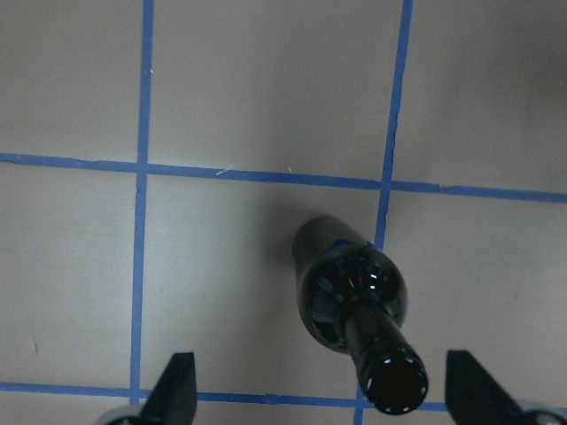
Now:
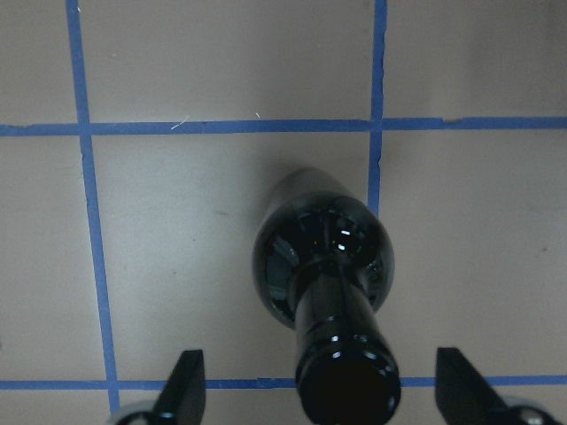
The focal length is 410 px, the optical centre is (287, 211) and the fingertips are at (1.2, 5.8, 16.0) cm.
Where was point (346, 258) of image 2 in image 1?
[376, 295]
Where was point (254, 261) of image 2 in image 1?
[300, 292]
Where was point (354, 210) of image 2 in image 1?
[379, 258]
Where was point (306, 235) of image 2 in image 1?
[344, 277]
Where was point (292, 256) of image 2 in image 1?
[334, 292]
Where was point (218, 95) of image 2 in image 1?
[258, 150]
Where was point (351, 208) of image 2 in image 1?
[376, 257]
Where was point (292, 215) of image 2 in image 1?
[332, 261]
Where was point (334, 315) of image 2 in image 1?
[380, 336]
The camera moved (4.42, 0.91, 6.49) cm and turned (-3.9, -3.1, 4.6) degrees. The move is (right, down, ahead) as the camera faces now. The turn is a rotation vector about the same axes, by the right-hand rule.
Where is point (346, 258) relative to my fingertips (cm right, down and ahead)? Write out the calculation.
In image 1: (376, 295)
Lens distortion: small
Corrected for the turn = (376, 295) rotated by (3.9, 3.1, -4.6) degrees = (404, 259)
Shift in x = 404 - 346 = 58 px
Pixels from centre = 404 - 287 = 117 px
Depth = (focal length × move right - pixels from centre × move ahead) / shift = (410 × 4.42 - 117 × 6.49) / 58 = (1812.2 - 759.33) / 58 = 1052.87 / 58 = 18.2 cm
Right of the camera = (x - centre x) × depth / focal length = (346 - 287) × 18.2 / 410 = 2.6 cm
Down from the camera = (y - centre y) × depth / focal length = (258 - 211) × 18.2 / 410 = 2.1 cm
Offset = (right, down, depth) - fingertips = (2.6, 2.1, 18.2) - (1.2, 5.8, 16.0) = (1.4, -3.7, 2.2) cm
Between the fingers? no
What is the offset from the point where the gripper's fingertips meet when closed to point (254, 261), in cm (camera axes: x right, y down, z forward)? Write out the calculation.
In image 1: (300, 292)
Lens distortion: small
Corrected for the turn = (300, 292) rotated by (3.9, 3.1, -4.6) degrees = (327, 261)
Shift in x = 327 - 254 = 73 px
Pixels from centre = 327 - 287 = 40 px
Depth = (focal length × move right - pixels from centre × move ahead) / shift = (410 × 4.42 - 40 × 6.49) / 73 = (1812.2 - 259.6) / 73 = 1552.6 / 73 = 21.3 cm
Right of the camera = (x - centre x) × depth / focal length = (254 - 287) × 21.3 / 410 = -1.7 cm
Down from the camera = (y - centre y) × depth / focal length = (261 - 211) × 21.3 / 410 = 2.6 cm
Offset = (right, down, depth) - fingertips = (-1.7, 2.6, 21.3) - (1.2, 5.8, 16.0) = (-2.9, -3.2, 5.3) cm
Between the fingers? no
